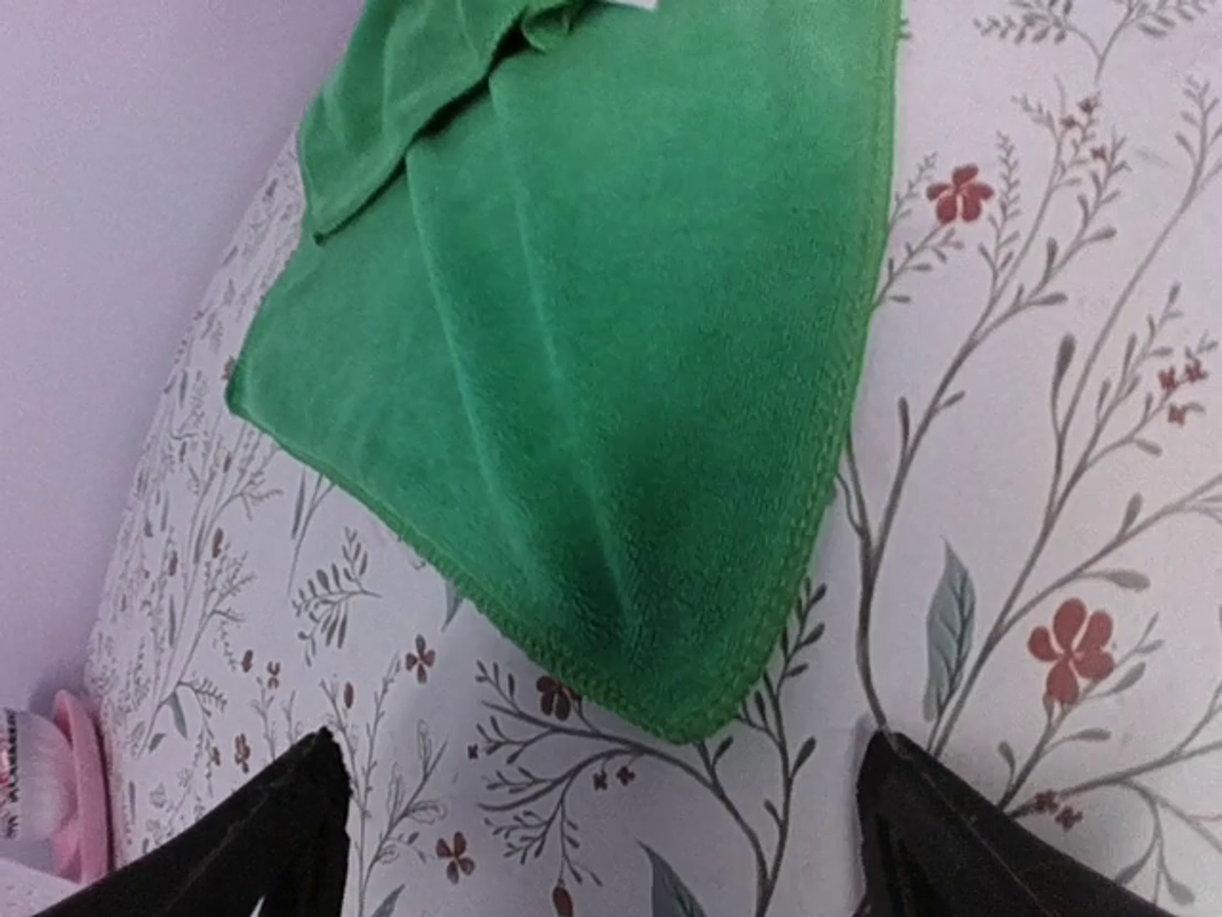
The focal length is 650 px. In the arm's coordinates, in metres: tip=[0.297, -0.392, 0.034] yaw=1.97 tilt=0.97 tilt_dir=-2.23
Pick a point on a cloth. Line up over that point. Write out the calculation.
Cloth: pixel (270, 845)
Spot straight below the gripper: (691, 760)
Error right in the picture ≈ -0.020 m
Error up in the picture ≈ -0.010 m
Picture right, in the arm's axes = (cos(yaw), sin(yaw)) = (cos(1.97), sin(1.97)) = (-0.389, 0.921)
Picture up, in the arm's axes = (-sin(yaw), cos(yaw)) = (-0.921, -0.389)
Move = error right × picture right + error up × picture up = -0.020 × (-0.389, 0.921) + (-0.010) × (-0.921, -0.389) = (0.017, -0.015) m
Target = tip + move = (0.297, -0.392) + (0.017, -0.015) = (0.314, -0.407) m
Distance to move = √(0.017² + (-0.015)²) = 0.023 m
Lined up already (within 0.02 m)? 0.023 ≥ 0.02, so no
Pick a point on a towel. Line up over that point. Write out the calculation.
Towel: pixel (566, 348)
Spot straight below the gripper: (691, 760)
Error right in the picture ≈ -0.025 m
Error up in the picture ≈ 0.092 m
Picture right, in the arm's axes = (cos(yaw), sin(yaw)) = (cos(1.97), sin(1.97)) = (-0.389, 0.921)
Picture up, in the arm's axes = (-sin(yaw), cos(yaw)) = (-0.921, -0.389)
Move = error right × picture right + error up × picture up = -0.025 × (-0.389, 0.921) + 0.092 × (-0.921, -0.389) = (-0.075, -0.059) m
Target = tip + move = (0.297, -0.392) + (-0.075, -0.059) = (0.222, -0.451) m
Distance to move = √((-0.075)² + (-0.059)²) = 0.095 m
Lined up already (within 0.02 m)? 0.095 ≥ 0.02, so no
